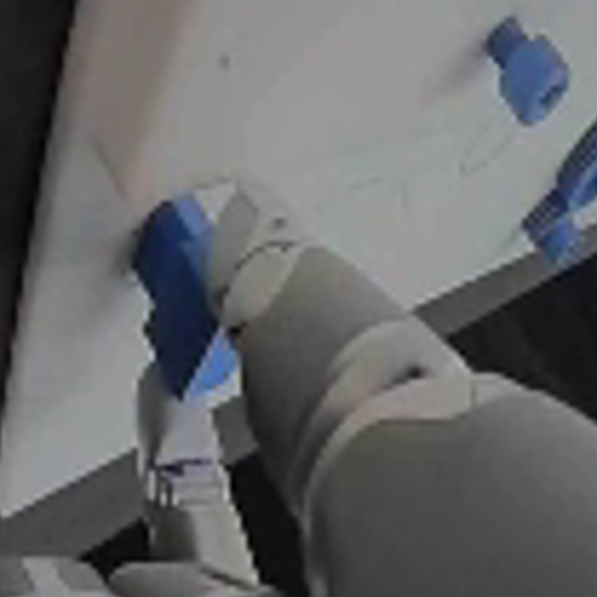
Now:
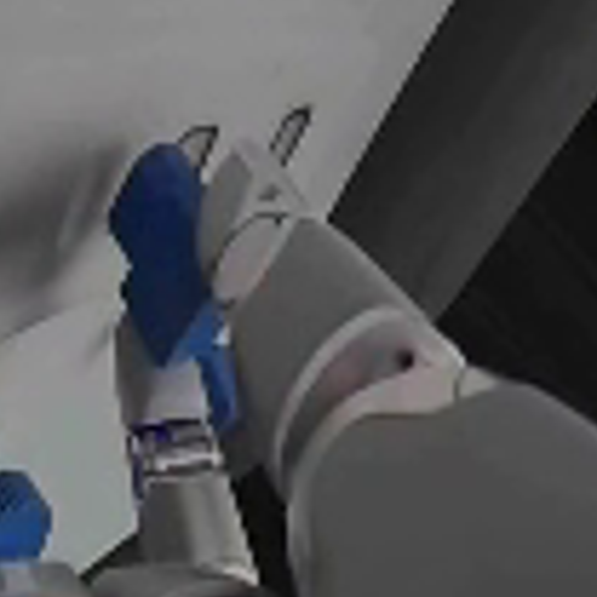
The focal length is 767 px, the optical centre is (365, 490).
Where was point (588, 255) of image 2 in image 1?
out of view
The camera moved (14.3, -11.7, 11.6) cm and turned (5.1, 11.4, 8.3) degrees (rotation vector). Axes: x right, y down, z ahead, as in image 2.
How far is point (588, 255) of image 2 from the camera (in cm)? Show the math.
In image 1: out of view, so can't triangulate
Estimated depth ~ 205.2 cm
